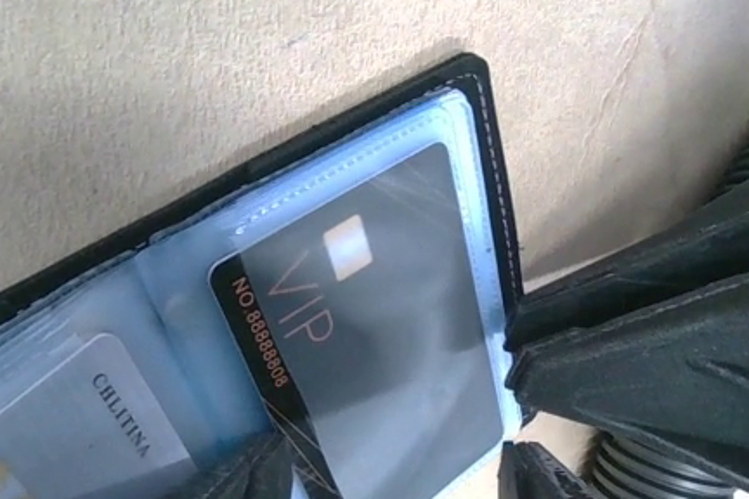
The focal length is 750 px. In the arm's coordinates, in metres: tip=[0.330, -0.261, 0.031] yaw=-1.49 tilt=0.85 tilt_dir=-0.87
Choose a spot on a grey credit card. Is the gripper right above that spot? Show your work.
Grey credit card: at (70, 458)
Going straight down, the gripper lands at: (348, 424)
Offset right in the image ~ -0.056 m
Offset up in the image ~ 0.017 m, ignoring height (the point only appears below the landing spot because of the viewpoint)
Image right, in the arm's axes = (cos(yaw), sin(yaw)) = (cos(-1.49), sin(-1.49)) = (0.081, -0.997)
Image up, in the arm's axes = (-sin(yaw), cos(yaw)) = (0.997, 0.081)
Move = offset right * image right + offset up * image up = -0.056 * (0.081, -0.997) + 0.017 * (0.997, 0.081) = (0.012, 0.057) m
New position = tip + move = (0.330, -0.261) + (0.012, 0.057) = (0.342, -0.204) m
Length of the move = sqrt(0.012**2 + 0.057**2) = 0.058 m
Lined up (within 0.02 m)? 0.058 >= 0.02, so no
